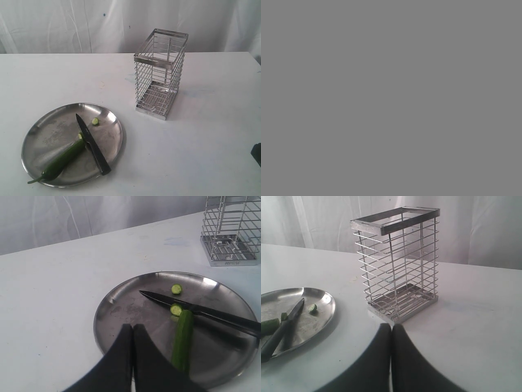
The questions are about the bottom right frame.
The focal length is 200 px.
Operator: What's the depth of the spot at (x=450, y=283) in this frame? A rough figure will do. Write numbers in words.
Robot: Fifty-seven centimetres
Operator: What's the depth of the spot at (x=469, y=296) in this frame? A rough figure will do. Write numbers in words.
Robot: Fifty centimetres
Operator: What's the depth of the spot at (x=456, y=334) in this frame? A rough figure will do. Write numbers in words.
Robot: Thirty-eight centimetres
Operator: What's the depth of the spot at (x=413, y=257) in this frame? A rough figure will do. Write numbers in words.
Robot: Eighty-one centimetres
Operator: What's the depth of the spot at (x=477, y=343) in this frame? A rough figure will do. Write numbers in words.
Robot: Thirty-six centimetres
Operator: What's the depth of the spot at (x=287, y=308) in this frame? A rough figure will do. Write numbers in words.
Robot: Forty-nine centimetres
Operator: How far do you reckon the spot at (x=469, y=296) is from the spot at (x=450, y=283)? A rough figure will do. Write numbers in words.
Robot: Eight centimetres
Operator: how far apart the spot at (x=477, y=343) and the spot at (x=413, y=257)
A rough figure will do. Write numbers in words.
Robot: Fifty centimetres
